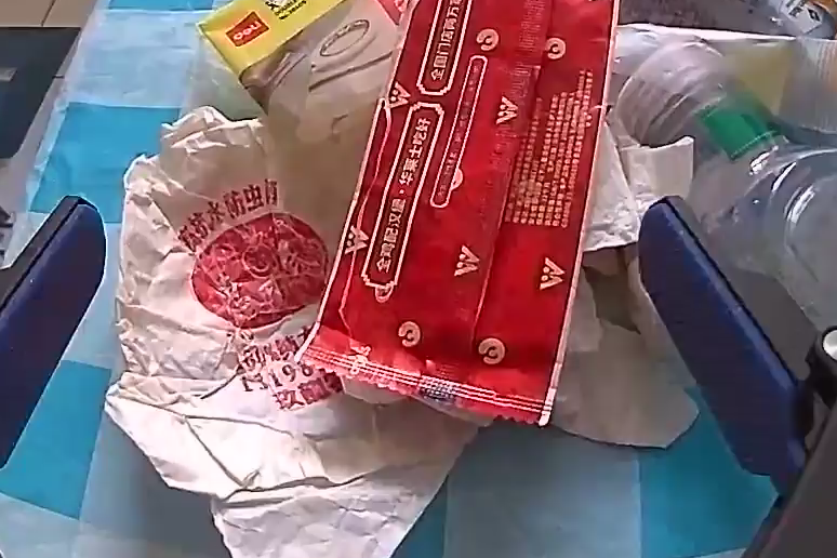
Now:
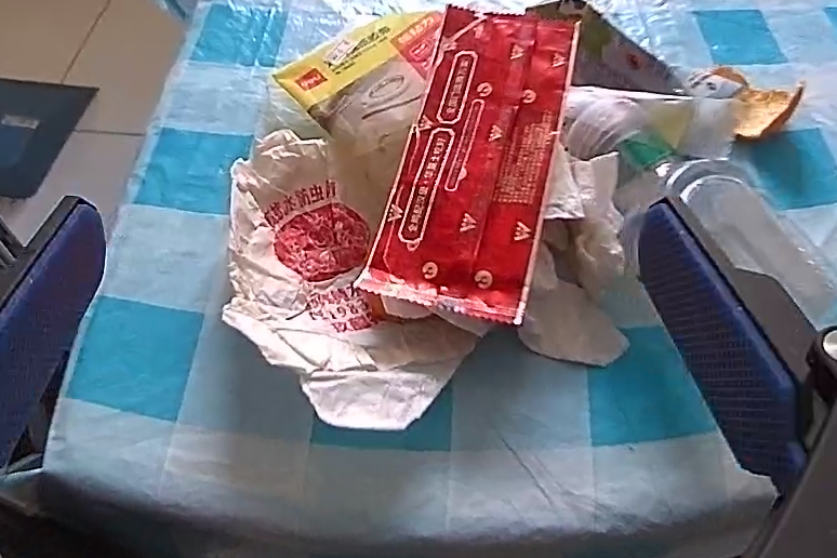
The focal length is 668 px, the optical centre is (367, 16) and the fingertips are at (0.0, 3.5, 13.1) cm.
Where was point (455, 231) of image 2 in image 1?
[447, 274]
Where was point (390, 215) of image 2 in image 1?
[350, 244]
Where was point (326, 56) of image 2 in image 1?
out of view
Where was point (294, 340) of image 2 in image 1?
[211, 436]
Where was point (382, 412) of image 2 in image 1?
[334, 554]
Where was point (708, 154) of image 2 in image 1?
[821, 125]
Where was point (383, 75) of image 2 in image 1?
[341, 19]
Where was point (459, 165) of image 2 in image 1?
[451, 164]
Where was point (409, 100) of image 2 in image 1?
[376, 58]
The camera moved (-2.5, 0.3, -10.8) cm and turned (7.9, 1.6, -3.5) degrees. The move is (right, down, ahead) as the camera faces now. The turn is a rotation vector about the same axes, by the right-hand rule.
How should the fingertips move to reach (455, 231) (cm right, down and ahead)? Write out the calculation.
Match in image 1: (447, 274)
Lens distortion: small
With the camera's turn undone = (447, 274) rotated by (-7.9, -1.6, 3.5) degrees = (413, 390)
Disparity in y = 390 - 231 = 159 px
Pixels from centre = 390 - 16 = 374 px
Depth = (focal length × move down - pixels from centre × move ahead) / disparity = (668 × 0.3 - 374 × (-10.8)) / 159 = (200.4 - (-4039.2)) / 159 = 4239.6 / 159 = 26.7 cm
Right of the camera ≈ 3.7 cm
Down from the camera ≈ 9.0 cm
From the fingertips = (right, down, depth) - fingertips = (3.7, 9.0, 26.7) - (0.0, 3.5, 13.1) = (3.7, 5.5, 13.6) cm
Between the fingers? no
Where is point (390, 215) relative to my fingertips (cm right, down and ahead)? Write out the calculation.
Match in image 1: (350, 244)
Lens distortion: small
With the camera's turn undone = (350, 244) rotated by (-7.9, -1.6, 3.5) degrees = (312, 351)
Disparity in y = 351 - 215 = 136 px
Pixels from centre = 351 - 16 = 335 px
Depth = (focal length × move down - pixels from centre × move ahead) / disparity = (668 × 0.3 - 335 × (-10.8)) / 136 = (200.4 - (-3618)) / 136 = 3818.4 / 136 = 28.1 cm
Right of the camera ≈ 1.0 cm
Down from the camera ≈ 8.7 cm
From the fingertips = (right, down, depth) - fingertips = (1.0, 8.7, 28.1) - (0.0, 3.5, 13.1) = (1.0, 5.2, 15.0) cm
Between the fingers? no
